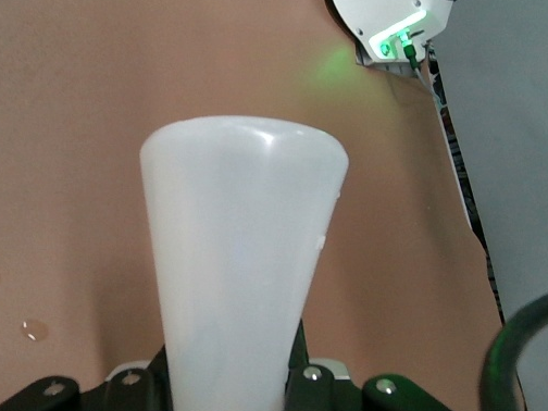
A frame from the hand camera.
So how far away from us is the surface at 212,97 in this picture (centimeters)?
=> 37.9 cm
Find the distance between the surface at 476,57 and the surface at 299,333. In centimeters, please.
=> 126.8 cm
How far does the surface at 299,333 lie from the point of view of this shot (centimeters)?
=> 14.6 cm
